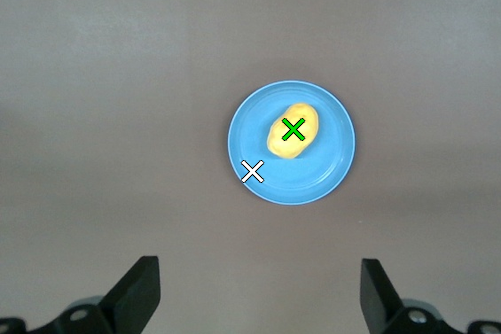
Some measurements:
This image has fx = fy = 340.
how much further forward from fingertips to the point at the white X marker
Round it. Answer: ~40 cm.
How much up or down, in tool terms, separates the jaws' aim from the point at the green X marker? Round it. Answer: Up by 4 cm.
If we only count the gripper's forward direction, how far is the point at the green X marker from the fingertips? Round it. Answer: ~35 cm.
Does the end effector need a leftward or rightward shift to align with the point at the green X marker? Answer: Right.
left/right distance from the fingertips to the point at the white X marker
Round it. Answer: Left by 4 cm.
